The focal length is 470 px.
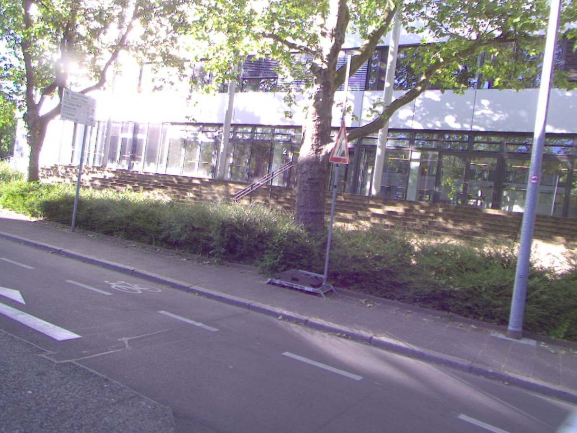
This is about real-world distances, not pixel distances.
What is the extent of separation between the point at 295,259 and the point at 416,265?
2.33m

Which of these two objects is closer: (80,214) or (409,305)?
(409,305)

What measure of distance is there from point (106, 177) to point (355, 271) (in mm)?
18631

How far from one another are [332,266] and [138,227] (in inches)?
207

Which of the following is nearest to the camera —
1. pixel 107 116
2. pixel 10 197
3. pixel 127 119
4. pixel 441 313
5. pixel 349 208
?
pixel 441 313

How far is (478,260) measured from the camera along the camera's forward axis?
881 cm

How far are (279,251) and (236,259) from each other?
118 cm

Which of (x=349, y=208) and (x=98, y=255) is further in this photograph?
(x=349, y=208)

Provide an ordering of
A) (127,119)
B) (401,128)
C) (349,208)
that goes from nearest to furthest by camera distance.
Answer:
1. (349,208)
2. (401,128)
3. (127,119)

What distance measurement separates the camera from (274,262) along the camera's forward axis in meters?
9.29

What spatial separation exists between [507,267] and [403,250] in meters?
1.86

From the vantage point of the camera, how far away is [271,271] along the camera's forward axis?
937 cm

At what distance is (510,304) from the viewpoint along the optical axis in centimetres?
764

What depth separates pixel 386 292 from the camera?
839cm

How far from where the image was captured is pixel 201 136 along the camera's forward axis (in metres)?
27.5

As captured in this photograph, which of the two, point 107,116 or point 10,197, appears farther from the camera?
point 107,116

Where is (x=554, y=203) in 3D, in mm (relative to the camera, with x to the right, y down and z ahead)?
(10286, -505, 18555)

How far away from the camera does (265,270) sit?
9420 millimetres

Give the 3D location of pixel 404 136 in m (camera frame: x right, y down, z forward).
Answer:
(6.47, -4.32, 26.20)

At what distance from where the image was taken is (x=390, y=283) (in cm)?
851

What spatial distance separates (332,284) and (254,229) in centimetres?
208

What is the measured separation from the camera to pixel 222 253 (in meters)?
10.0

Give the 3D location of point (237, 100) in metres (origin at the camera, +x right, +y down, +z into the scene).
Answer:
(-2.84, -6.22, 25.91)
